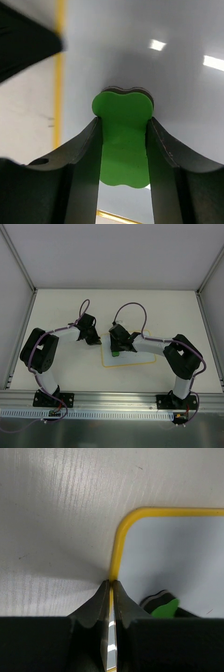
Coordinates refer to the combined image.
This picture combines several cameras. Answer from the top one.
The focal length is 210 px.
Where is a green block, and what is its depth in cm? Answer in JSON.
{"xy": [122, 143], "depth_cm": 15.2}
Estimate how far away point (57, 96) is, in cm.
17.1
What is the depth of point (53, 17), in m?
0.152
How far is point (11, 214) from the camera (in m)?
0.036
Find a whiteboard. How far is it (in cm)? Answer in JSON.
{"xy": [169, 20], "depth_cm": 13.6}
